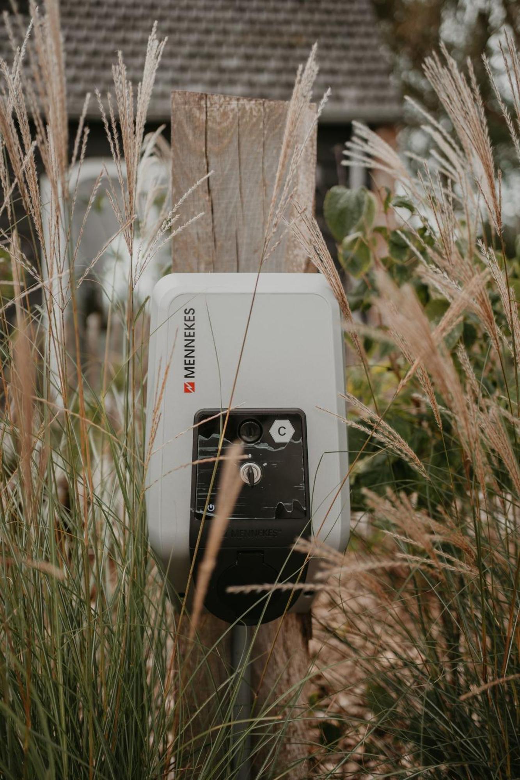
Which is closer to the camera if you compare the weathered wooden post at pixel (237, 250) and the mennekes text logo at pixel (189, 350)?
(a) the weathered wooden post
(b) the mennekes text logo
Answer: (b)
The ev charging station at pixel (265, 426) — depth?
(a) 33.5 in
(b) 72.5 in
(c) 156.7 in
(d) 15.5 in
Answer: (a)
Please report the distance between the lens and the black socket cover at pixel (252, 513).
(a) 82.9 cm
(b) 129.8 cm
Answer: (a)
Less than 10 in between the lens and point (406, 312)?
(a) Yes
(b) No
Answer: (b)
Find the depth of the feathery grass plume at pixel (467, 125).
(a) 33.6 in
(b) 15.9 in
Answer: (a)
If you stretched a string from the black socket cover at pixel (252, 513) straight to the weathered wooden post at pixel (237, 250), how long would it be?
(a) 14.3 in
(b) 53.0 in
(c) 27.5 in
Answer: (a)
